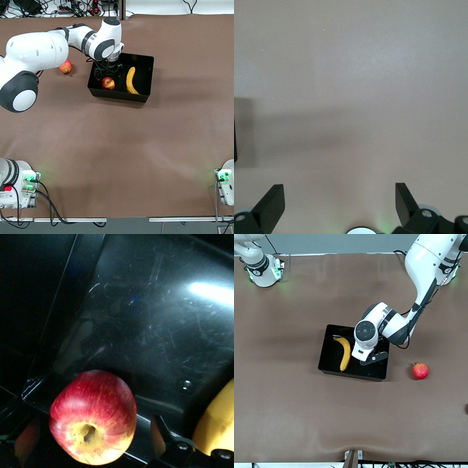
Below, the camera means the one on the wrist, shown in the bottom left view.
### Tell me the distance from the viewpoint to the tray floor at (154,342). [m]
The depth is 0.175 m.

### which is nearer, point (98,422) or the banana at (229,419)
Point (98,422) is nearer the lens.

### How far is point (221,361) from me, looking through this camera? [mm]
Point (221,361) sits about 173 mm away.

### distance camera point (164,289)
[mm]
Maybe 161 mm.

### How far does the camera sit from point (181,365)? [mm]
Roughly 179 mm.

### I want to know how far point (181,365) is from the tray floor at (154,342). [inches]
Approximately 1.3 in.

